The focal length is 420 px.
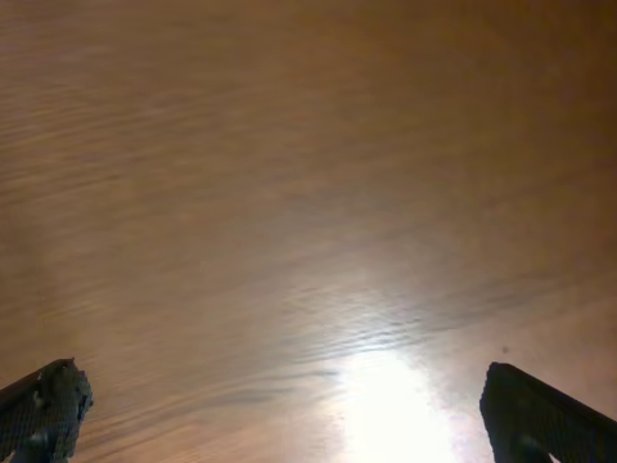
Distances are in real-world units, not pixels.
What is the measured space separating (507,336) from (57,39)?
1.202 feet

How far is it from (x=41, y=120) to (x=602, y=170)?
1.279 ft

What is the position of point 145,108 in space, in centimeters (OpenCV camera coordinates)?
(-9.2, -7.0, 23.0)

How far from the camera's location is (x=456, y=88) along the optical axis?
28.5cm

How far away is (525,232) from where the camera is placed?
0.324m

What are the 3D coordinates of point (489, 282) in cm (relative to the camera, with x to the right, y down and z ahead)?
(13.5, 3.8, 32.4)

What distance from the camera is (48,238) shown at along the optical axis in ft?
0.744

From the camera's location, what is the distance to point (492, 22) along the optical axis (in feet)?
0.932

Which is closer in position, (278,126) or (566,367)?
(278,126)

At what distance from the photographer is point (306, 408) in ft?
0.975

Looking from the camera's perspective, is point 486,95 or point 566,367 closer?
point 486,95

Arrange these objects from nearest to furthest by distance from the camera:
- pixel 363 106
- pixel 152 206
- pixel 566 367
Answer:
pixel 152 206
pixel 363 106
pixel 566 367

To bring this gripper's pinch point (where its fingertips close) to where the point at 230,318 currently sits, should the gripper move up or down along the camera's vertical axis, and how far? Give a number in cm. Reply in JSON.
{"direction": "down", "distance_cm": 2.2}

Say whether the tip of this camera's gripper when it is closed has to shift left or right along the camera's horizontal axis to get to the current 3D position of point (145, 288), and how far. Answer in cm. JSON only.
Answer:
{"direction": "left", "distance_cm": 9.2}

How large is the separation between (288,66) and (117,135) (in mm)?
108

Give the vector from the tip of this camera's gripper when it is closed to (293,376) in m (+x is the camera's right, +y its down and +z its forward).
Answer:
(-0.004, 0.066, 0.195)

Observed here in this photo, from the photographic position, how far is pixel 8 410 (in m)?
0.067

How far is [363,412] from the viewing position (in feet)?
1.024

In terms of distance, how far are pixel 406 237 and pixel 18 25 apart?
0.261 meters

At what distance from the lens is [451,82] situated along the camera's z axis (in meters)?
0.284

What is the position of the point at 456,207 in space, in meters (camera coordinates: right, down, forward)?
(0.104, -0.017, 0.303)

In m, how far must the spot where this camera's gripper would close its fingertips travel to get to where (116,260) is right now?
0.181

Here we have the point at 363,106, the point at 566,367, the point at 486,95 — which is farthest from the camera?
the point at 566,367

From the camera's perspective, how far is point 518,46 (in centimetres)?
29.4

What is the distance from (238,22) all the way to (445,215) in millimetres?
186

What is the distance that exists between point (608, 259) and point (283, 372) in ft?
0.920

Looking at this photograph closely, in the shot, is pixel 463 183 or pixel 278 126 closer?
pixel 278 126
